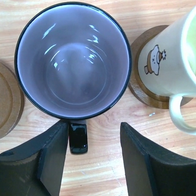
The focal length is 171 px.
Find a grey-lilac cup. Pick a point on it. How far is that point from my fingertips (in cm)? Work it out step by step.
Where the fingertips would meet: at (94, 124), depth ≈ 14.9 cm
Grey-lilac cup: at (73, 62), depth ≈ 18.3 cm
Forward = object depth − fingertip depth = 18.3 − 14.9 = 3.4 cm
Right of the fingertips ≈ -2.3 cm
Down from the fingertips ≈ -6.2 cm
Straight-line distance = √(forward² + right² + down²) = √(3.4² + (-2.3)² + (-6.2)²) = 7.4 cm
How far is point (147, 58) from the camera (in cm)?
18.6
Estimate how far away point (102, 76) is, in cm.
18.3
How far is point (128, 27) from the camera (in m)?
0.225
